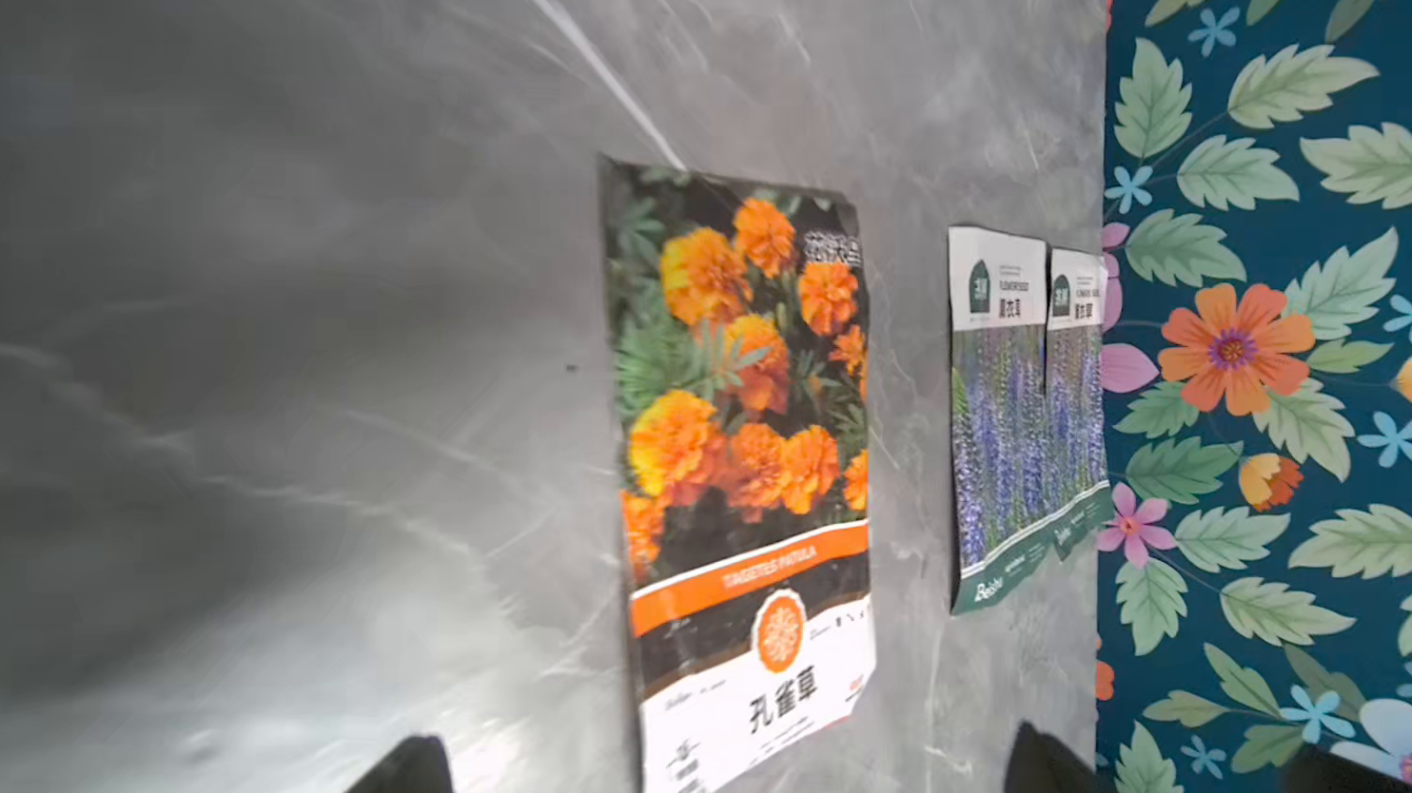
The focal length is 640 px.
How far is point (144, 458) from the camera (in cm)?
10.3
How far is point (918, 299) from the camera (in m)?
0.273
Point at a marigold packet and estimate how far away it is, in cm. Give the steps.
Position in the image: (737, 289)
Edge pixels: (729, 178), (766, 757)
Span in pixels = √((766 - 729)² + (757 - 178)²) = 580 px
Real span ≈ 17.6 cm
Distance from the camera = focal length × real span / span in pixels = 640 × 17.6 / 580 = 19.4 cm
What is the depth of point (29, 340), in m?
0.093
